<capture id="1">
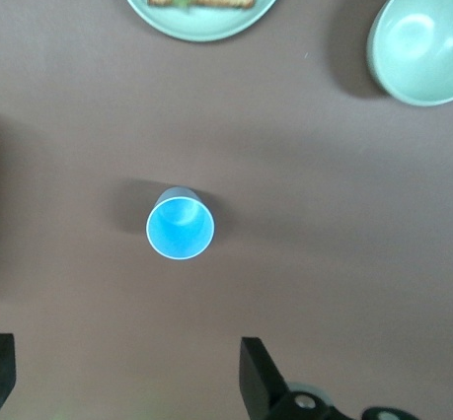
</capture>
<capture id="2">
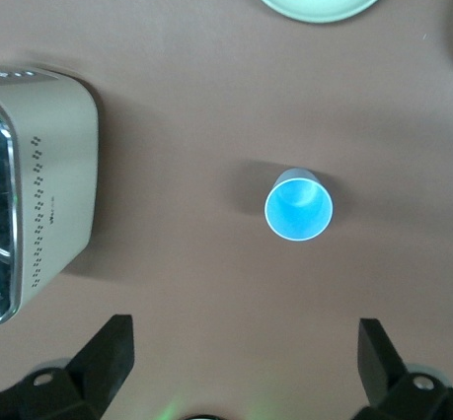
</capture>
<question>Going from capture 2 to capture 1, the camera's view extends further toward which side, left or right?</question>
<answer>right</answer>
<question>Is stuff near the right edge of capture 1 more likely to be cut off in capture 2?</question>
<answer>yes</answer>
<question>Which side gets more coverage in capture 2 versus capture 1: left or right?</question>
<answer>left</answer>
